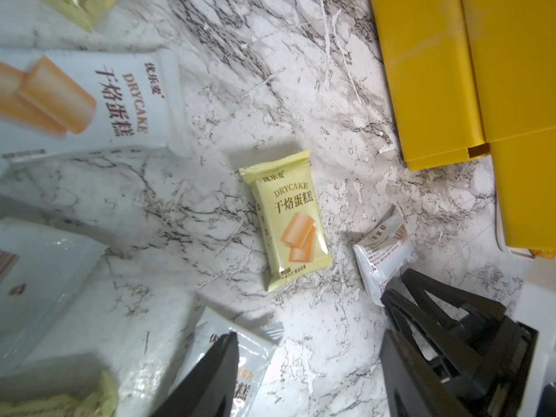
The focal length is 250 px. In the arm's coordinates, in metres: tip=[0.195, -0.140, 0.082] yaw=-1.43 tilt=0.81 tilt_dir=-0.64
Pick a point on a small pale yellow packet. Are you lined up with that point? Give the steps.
Small pale yellow packet: pixel (280, 181)
Going straight down, the gripper lands at: (236, 299)
Error right in the image ≈ 0.022 m
Error up in the image ≈ 0.068 m
Image right, in the arm's axes = (cos(yaw), sin(yaw)) = (cos(-1.43), sin(-1.43)) = (0.140, -0.990)
Image up, in the arm's axes = (-sin(yaw), cos(yaw)) = (0.990, 0.140)
Move = error right × image right + error up × image up = 0.022 × (0.140, -0.990) + 0.068 × (0.990, 0.140) = (0.070, -0.012) m
New position = tip + move = (0.195, -0.140) + (0.070, -0.012) = (0.265, -0.152) m
Length of the move = √(0.070² + (-0.012)²) = 0.071 m
Lined up (within 0.02 m)? 0.071 ≥ 0.02, so no
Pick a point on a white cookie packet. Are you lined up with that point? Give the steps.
White cookie packet: pixel (384, 251)
Going straight down, the gripper lands at: (236, 299)
Error right in the image ≈ 0.118 m
Error up in the image ≈ 0.022 m
Image right, in the arm's axes = (cos(yaw), sin(yaw)) = (cos(-1.43), sin(-1.43)) = (0.140, -0.990)
Image up, in the arm's axes = (-sin(yaw), cos(yaw)) = (0.990, 0.140)
Move = error right × image right + error up × image up = 0.118 × (0.140, -0.990) + 0.022 × (0.990, 0.140) = (0.038, -0.114) m
New position = tip + move = (0.195, -0.140) + (0.038, -0.114) = (0.233, -0.254) m
Length of the move = √(0.038² + (-0.114)²) = 0.120 m
Lined up (within 0.02 m)? 0.120 ≥ 0.02, so no
